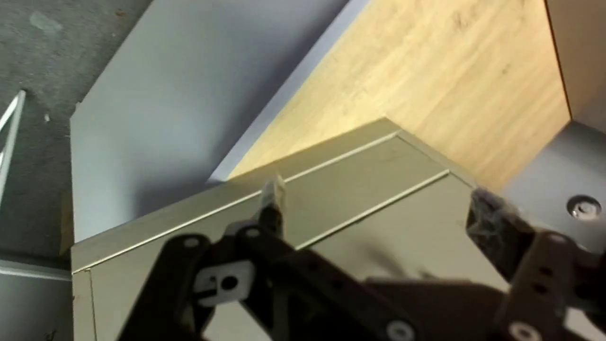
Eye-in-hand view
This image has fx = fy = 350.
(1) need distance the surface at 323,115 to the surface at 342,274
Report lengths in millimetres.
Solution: 334
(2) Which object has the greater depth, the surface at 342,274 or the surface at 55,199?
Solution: surface at 55,199
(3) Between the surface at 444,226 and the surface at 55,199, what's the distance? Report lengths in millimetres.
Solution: 1354
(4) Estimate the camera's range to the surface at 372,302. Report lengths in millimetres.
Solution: 75
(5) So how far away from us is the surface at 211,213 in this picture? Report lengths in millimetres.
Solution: 358
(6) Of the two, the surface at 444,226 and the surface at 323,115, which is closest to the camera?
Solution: surface at 444,226
